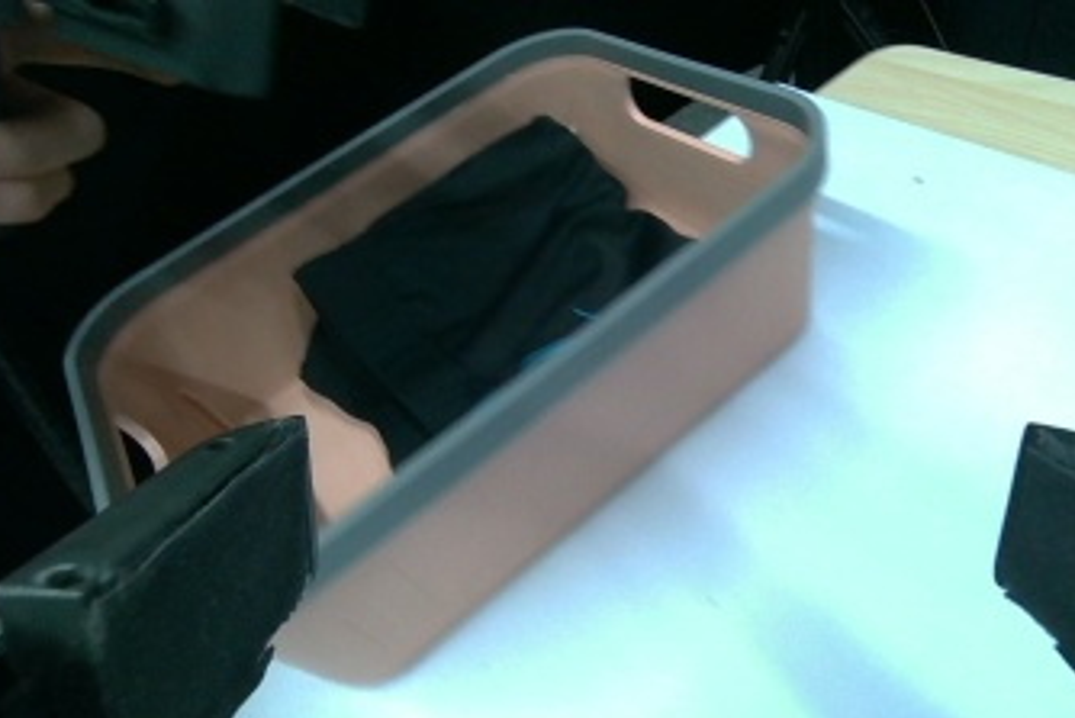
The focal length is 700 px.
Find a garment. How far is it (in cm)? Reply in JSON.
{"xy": [487, 265], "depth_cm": 32.2}
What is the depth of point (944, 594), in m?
0.217
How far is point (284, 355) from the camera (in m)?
0.348
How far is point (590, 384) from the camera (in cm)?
21.8
